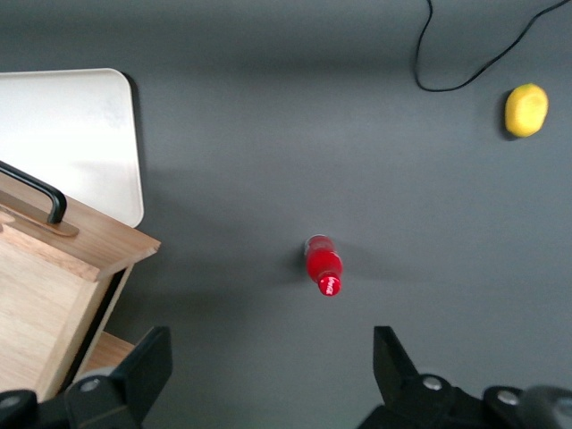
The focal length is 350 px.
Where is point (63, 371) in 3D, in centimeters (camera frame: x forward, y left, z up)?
(33.0, 21.9, -15.2)

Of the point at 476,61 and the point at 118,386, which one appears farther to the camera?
the point at 476,61

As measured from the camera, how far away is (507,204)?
0.615 metres

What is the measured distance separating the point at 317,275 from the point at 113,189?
15.72 inches

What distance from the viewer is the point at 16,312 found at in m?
0.357

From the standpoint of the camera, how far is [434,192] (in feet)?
2.000

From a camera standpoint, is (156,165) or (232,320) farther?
(232,320)

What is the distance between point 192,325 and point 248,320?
10.4cm

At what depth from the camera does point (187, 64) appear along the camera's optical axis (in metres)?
0.570

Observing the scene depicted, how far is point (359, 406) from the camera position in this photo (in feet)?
2.207

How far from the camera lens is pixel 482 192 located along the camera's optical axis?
61.1 cm

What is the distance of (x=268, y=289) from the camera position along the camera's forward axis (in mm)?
633

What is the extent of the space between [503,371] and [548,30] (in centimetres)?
62.1

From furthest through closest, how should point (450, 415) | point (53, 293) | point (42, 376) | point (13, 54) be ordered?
point (13, 54), point (53, 293), point (42, 376), point (450, 415)

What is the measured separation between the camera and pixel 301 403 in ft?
2.199

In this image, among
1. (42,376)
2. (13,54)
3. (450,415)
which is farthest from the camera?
(13,54)

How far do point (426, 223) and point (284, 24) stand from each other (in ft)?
1.379

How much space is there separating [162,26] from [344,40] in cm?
30.1

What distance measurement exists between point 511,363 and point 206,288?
1.986 feet

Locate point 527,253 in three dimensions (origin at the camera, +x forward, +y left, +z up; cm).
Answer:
(63.0, -43.9, -7.1)

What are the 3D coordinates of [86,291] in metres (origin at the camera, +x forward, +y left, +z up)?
(0.309, 0.184, -0.069)

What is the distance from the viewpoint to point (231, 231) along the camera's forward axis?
24.23 inches

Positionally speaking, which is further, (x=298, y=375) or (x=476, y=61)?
(x=298, y=375)
